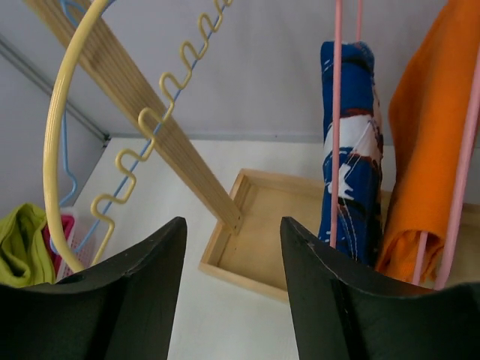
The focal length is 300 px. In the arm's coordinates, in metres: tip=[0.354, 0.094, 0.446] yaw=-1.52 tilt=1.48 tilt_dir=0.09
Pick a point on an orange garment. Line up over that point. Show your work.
Orange garment: at (429, 104)
Spot straight below the gripper: (319, 332)
Error right in the image ≈ 0.141 m
Error up in the image ≈ 0.120 m
Image right, in the arm's axes = (cos(yaw), sin(yaw)) = (cos(-1.52), sin(-1.52)) = (0.051, -0.999)
Image up, in the arm's axes = (-sin(yaw), cos(yaw)) = (0.999, 0.051)
Move = error right * image right + error up * image up = 0.141 * (0.051, -0.999) + 0.120 * (0.999, 0.051) = (0.127, -0.135) m
Target = tip + move = (0.354, 0.094) + (0.127, -0.135) = (0.481, -0.041) m
Distance to move = sqrt(0.127^2 + (-0.135)^2) = 0.185 m
Lined up before the move (within 0.02 m)? 0.185 >= 0.02, so no
